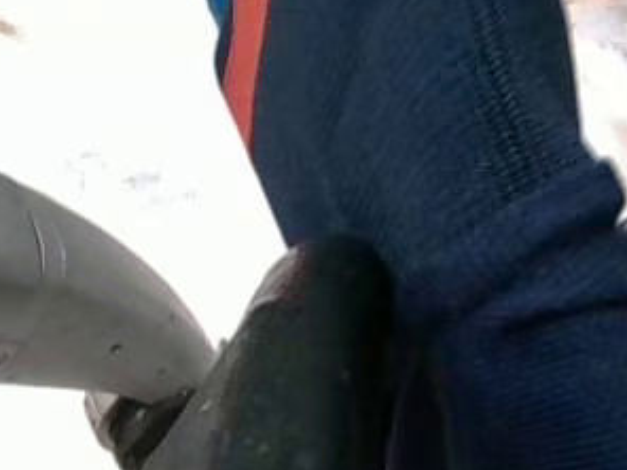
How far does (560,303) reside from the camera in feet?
0.221

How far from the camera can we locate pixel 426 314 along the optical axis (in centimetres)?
7.8

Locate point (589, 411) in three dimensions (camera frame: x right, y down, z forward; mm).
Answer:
(22, 14, 64)

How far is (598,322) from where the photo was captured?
67 millimetres

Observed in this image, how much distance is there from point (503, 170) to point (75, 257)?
0.337m

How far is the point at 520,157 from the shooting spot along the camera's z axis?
7.5cm

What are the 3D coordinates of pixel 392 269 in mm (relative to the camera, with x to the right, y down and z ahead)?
(8, 3, 82)

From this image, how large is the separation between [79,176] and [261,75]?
3.604 feet

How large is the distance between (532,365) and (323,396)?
0.018 metres

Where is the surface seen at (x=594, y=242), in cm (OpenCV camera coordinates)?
(2.4, 0.1, 7.0)

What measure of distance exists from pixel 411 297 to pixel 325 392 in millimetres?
19

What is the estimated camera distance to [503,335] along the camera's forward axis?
0.233 feet

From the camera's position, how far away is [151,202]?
44.33 inches

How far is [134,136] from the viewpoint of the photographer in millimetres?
1196

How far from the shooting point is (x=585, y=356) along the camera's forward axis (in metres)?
0.066

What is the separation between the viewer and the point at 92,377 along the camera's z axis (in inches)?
16.73
